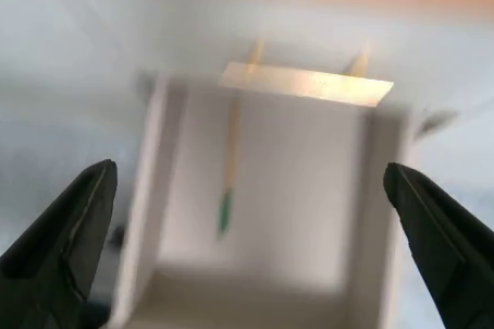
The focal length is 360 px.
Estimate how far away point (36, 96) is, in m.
0.625
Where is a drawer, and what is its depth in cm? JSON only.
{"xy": [266, 296], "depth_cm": 57.0}
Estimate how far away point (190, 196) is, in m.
0.580
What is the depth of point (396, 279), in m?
0.435
